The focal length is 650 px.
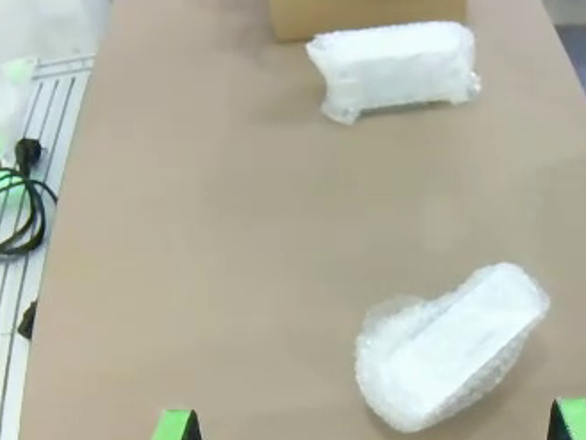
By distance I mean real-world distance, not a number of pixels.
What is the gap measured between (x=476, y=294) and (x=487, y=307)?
0.040 ft

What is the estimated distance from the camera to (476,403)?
497mm

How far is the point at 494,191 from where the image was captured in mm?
620

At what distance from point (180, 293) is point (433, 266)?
0.233 m

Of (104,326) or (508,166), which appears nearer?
(104,326)

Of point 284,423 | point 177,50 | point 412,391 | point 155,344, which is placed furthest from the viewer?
point 177,50

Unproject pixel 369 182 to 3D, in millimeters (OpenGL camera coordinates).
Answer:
(76, 37, -644)

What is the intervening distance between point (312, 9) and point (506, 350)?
47.9 cm

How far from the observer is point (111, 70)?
0.803 metres

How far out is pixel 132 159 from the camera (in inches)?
27.75

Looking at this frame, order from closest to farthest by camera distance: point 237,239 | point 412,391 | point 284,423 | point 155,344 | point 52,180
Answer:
point 412,391
point 284,423
point 155,344
point 237,239
point 52,180

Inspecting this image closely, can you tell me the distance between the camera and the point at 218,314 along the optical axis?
577 millimetres

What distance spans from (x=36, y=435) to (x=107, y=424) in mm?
70

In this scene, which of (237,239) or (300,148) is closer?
(237,239)

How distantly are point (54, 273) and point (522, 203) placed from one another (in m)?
0.470

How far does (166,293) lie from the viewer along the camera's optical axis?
1.956ft

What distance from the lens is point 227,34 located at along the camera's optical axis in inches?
32.09

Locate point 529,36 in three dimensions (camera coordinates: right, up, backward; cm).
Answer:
(29.2, 23.3, -75.7)

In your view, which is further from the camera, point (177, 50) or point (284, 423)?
point (177, 50)

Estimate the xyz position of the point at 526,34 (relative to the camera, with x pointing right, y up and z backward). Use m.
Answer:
(0.288, 0.235, -0.757)

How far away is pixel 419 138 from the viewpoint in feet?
2.202

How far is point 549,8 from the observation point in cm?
221.8

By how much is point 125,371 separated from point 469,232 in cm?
34.0
